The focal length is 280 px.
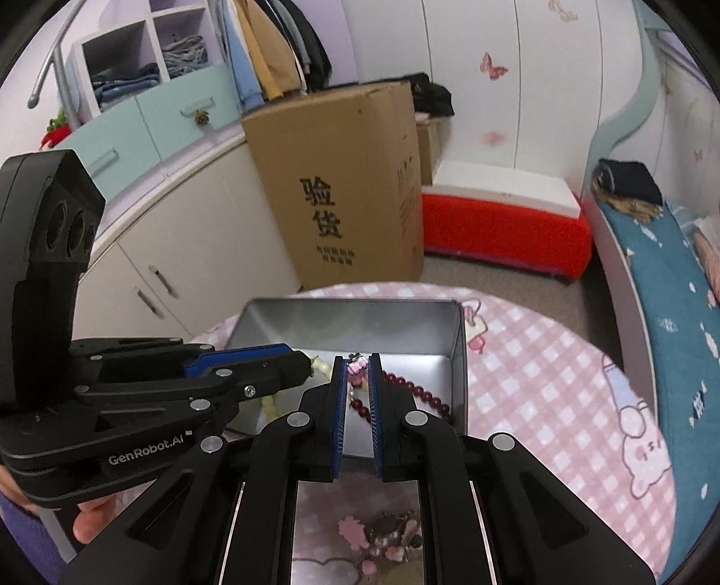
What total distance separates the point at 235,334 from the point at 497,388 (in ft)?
0.62

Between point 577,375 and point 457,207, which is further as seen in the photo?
point 457,207

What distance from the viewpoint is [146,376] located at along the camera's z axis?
10.6cm

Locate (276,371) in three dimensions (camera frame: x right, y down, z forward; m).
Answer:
(-0.036, 0.033, 0.121)

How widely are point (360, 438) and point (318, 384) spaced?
55mm

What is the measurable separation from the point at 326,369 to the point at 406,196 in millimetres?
740

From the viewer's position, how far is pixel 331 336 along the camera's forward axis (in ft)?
0.68

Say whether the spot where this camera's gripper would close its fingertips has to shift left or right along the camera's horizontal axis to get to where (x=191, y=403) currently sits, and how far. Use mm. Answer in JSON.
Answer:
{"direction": "left", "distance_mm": 53}

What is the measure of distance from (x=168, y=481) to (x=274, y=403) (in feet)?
0.52

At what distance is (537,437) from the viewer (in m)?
0.15

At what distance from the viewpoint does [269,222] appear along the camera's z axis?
37.46 inches

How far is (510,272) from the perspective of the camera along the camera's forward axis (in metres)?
1.16

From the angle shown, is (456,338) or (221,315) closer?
(456,338)

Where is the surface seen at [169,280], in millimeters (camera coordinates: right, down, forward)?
(-502, -53, 633)

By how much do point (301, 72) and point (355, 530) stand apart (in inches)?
48.51

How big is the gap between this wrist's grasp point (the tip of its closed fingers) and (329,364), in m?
0.09

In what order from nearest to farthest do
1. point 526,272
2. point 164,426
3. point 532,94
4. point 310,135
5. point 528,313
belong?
point 164,426 < point 528,313 < point 310,135 < point 532,94 < point 526,272

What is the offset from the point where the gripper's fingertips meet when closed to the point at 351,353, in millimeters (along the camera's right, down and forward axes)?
(-4, 7, 94)

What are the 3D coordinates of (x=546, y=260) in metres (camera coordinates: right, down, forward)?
(0.831, -0.172, 0.995)

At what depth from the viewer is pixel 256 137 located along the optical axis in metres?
0.70

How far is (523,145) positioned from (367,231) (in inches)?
35.98

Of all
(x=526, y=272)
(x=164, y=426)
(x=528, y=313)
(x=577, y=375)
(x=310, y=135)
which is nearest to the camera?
(x=164, y=426)

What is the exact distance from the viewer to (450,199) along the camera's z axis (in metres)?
1.01

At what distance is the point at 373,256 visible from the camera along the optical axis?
0.91m

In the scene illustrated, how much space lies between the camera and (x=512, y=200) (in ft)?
3.05

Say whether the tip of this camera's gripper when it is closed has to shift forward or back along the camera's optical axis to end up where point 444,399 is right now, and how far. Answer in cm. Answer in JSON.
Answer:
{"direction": "forward", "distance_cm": 5.3}

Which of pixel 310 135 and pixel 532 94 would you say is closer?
pixel 310 135
